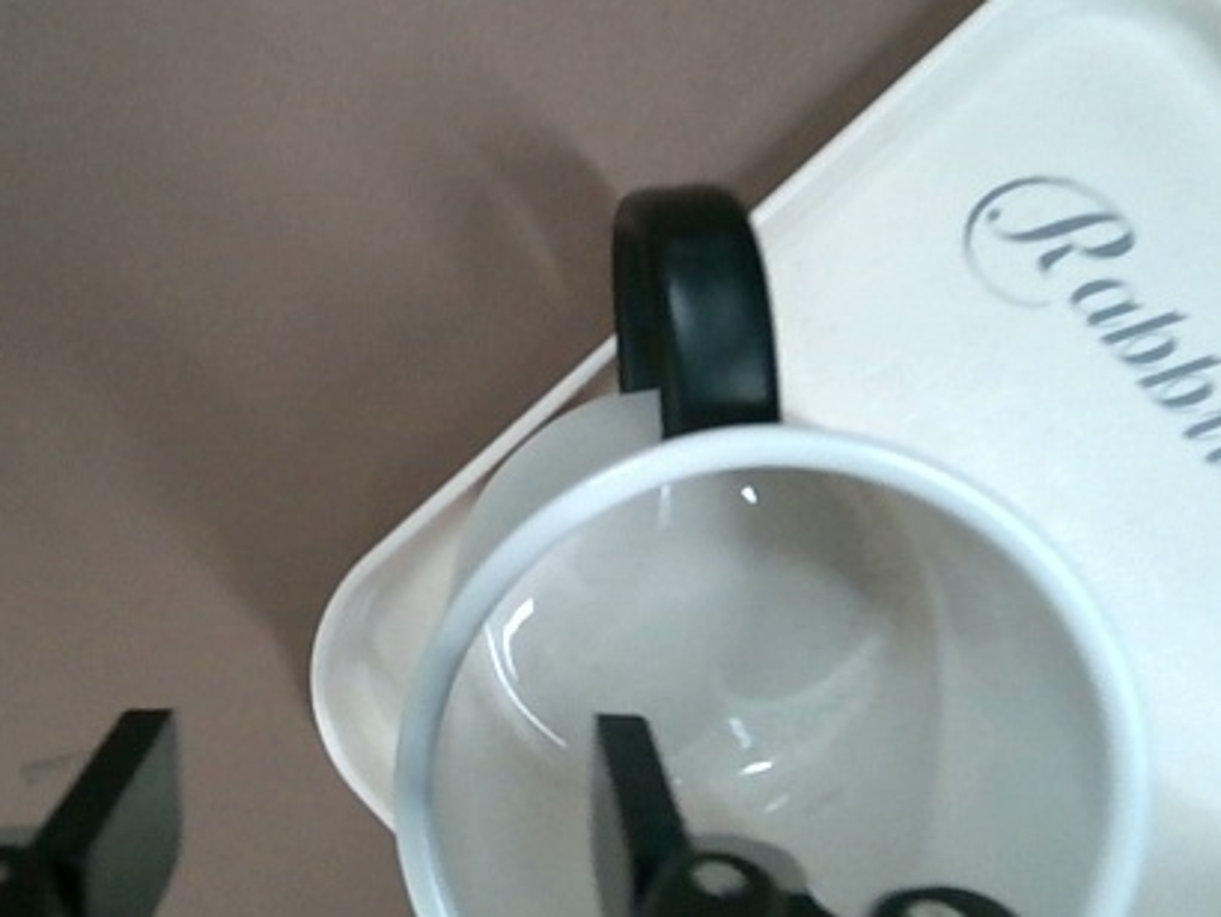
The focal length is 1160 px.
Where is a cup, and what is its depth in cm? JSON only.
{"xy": [877, 677], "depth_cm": 22.8}
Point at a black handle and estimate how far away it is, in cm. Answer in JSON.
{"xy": [692, 287], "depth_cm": 15.1}
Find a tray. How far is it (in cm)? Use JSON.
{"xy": [1088, 266], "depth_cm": 22.1}
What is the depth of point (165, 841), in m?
0.156
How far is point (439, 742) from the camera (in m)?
0.149
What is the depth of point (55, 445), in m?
0.235
